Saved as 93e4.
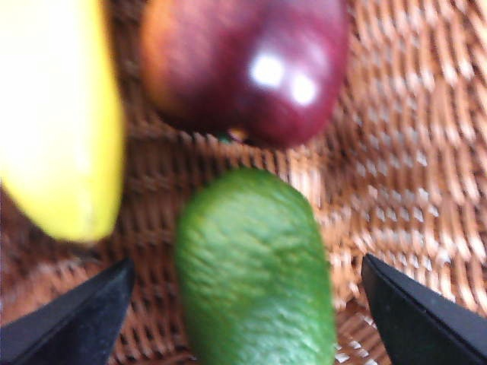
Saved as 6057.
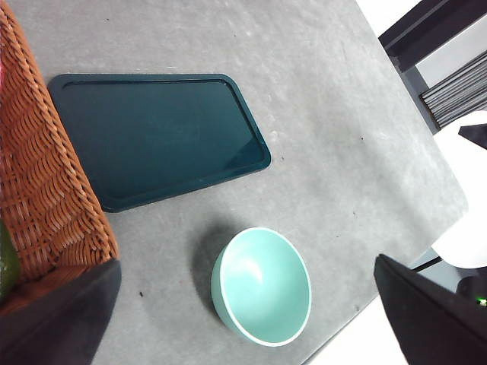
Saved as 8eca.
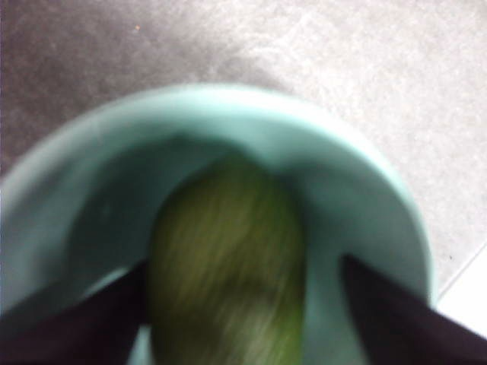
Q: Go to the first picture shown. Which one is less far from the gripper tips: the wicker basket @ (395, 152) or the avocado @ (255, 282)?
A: The avocado
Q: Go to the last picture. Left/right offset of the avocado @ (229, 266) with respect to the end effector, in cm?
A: 0.6 centimetres to the left
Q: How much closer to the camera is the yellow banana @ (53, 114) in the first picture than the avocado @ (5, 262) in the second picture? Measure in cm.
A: 15.6 centimetres
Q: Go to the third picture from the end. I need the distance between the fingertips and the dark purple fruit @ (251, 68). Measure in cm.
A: 6.7 centimetres
